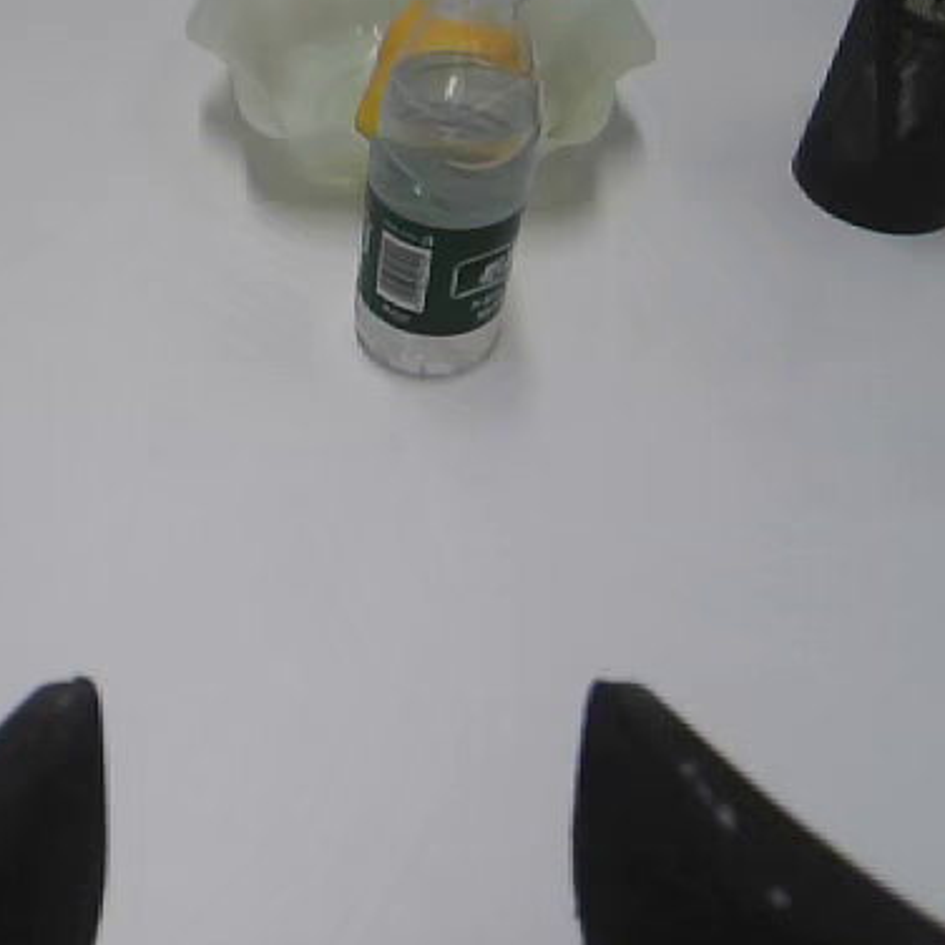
How big is the sideways gap from the hand to the bottle, and which way?
[A] left 4cm
[B] right 4cm
=> [B]
How far past the fingertips, in the pointing direction, is the bottle?
[A] 17cm
[B] 32cm
=> [B]
